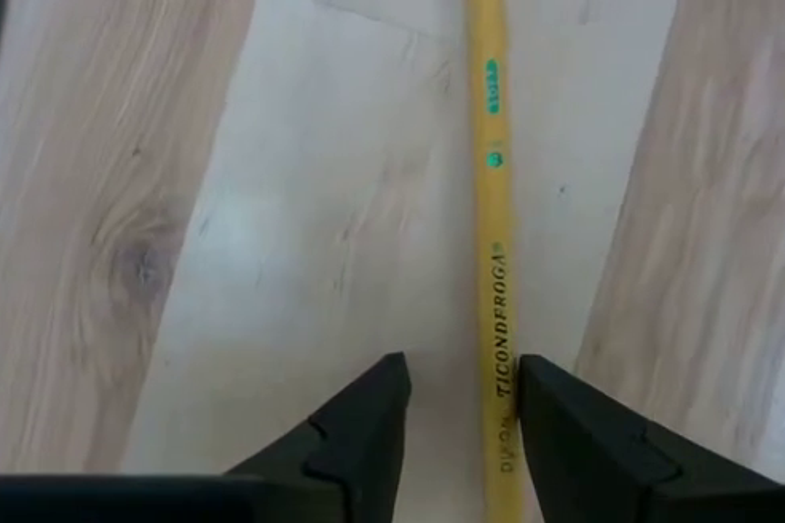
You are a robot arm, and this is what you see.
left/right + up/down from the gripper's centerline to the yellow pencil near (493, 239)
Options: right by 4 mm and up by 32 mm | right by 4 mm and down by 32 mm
right by 4 mm and up by 32 mm
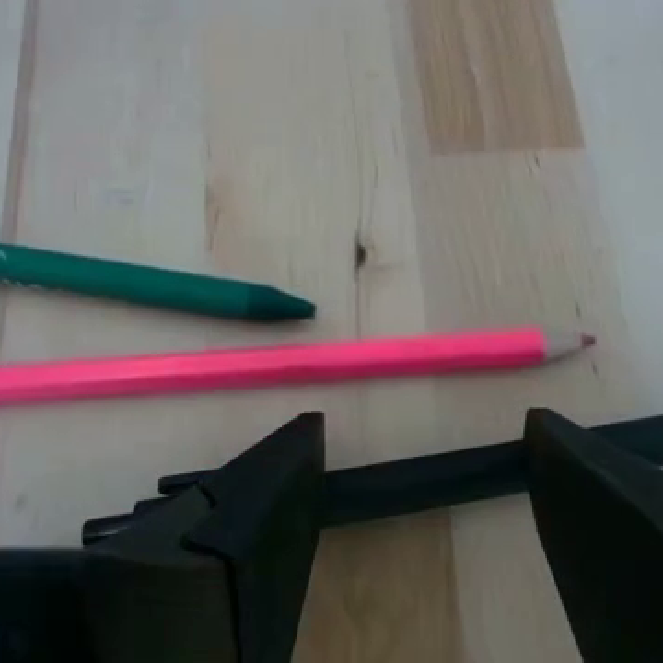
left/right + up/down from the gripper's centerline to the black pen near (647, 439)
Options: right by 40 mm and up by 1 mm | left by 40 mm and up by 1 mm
right by 40 mm and up by 1 mm
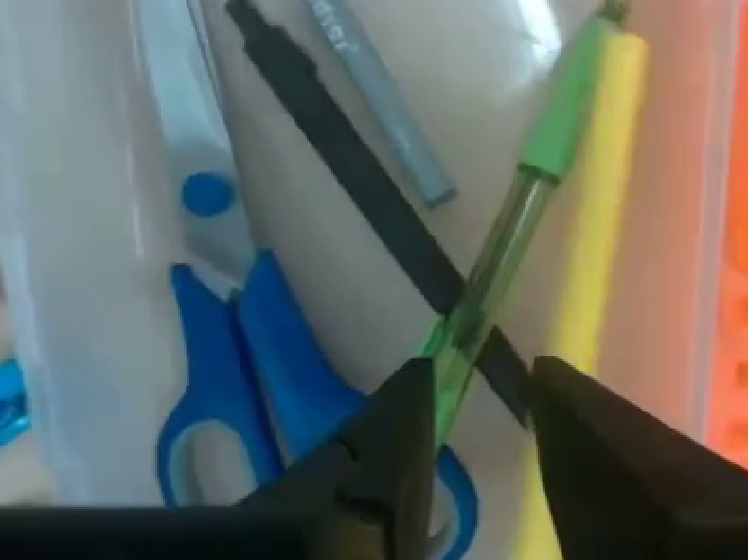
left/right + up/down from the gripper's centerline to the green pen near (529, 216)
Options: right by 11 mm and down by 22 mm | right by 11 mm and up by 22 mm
right by 11 mm and up by 22 mm
